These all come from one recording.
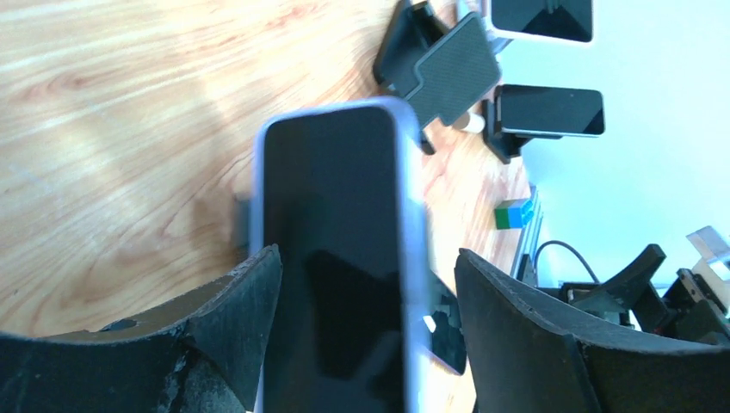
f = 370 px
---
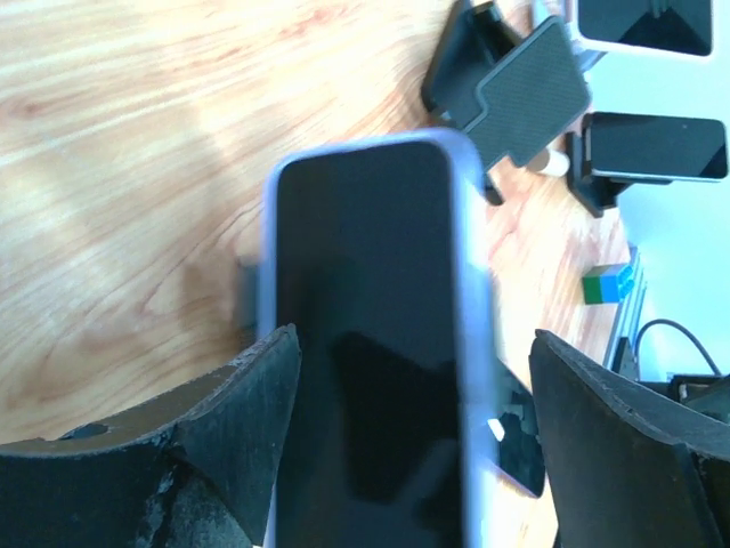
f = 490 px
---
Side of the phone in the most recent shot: right.
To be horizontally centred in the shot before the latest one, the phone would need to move left.
